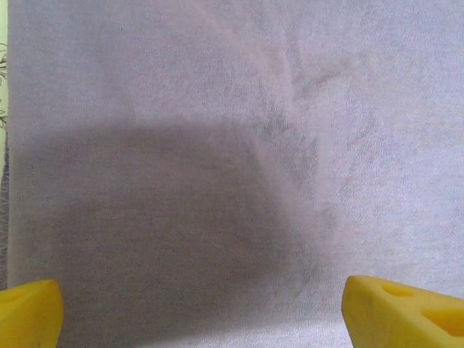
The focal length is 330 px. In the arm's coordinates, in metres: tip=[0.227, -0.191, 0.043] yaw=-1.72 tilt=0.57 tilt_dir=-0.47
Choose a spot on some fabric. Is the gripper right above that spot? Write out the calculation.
Fabric: pixel (237, 140)
Going straight down, the gripper lands at: (186, 272)
Gap right in the image ≈ 0.020 m
Gap up in the image ≈ 0.050 m
Image right, in the arm's axes = (cos(yaw), sin(yaw)) = (cos(-1.72), sin(-1.72)) = (-0.149, -0.989)
Image up, in the arm's axes = (-sin(yaw), cos(yaw)) = (0.989, -0.149)
Move = gap right · image right + gap up · image up = 0.020 · (-0.149, -0.989) + 0.050 · (0.989, -0.149) = (0.046, -0.027) m
Target = tip + move = (0.227, -0.191) + (0.046, -0.027) = (0.273, -0.218) m
Length of the move = √(0.046² + (-0.027)²) = 0.053 m
Lined up (within 0.02 m)? 0.053 ≥ 0.02, so no
